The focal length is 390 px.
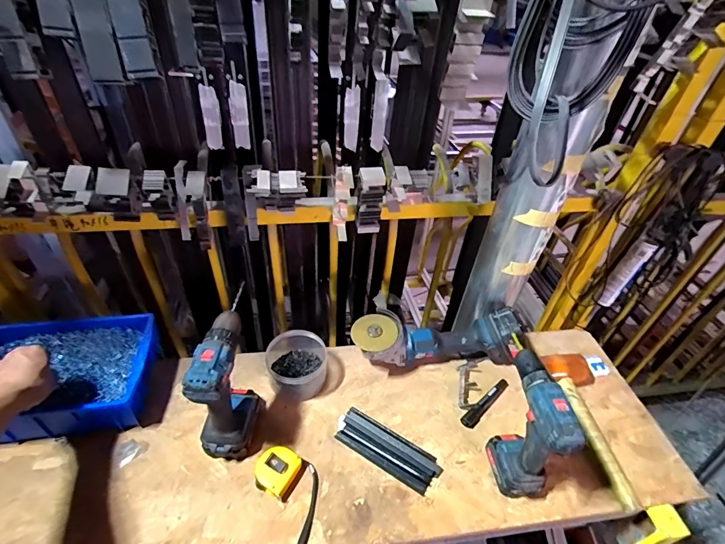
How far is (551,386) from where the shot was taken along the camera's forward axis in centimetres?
55.9

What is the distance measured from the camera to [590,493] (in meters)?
0.658

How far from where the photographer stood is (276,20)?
0.733 metres

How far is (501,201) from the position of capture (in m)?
0.732

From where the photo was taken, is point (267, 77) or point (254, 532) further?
point (267, 77)

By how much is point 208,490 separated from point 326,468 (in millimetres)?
189

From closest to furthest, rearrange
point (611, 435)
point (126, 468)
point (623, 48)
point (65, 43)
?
point (623, 48), point (65, 43), point (126, 468), point (611, 435)

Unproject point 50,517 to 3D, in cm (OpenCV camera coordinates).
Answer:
(-46.7, 36.8, 58.7)

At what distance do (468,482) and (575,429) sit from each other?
232 mm

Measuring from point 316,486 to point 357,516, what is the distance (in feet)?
0.262

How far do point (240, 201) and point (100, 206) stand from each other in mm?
252

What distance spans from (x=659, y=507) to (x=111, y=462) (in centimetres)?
91.7

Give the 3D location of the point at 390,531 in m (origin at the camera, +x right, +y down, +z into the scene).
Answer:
(0.042, 0.396, 0.597)

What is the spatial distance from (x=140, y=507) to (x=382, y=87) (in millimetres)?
895

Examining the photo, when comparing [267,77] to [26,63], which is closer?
[26,63]

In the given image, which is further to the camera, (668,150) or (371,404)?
(668,150)

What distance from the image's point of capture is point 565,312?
1.238 m

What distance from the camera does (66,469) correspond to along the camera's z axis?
2.114 ft

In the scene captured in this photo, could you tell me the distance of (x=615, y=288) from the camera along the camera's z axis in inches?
42.28

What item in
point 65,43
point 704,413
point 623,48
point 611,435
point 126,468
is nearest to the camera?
point 623,48

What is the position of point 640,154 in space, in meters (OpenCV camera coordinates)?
(0.649, -0.274, 0.913)

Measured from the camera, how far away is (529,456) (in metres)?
0.596

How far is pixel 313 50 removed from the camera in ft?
2.598
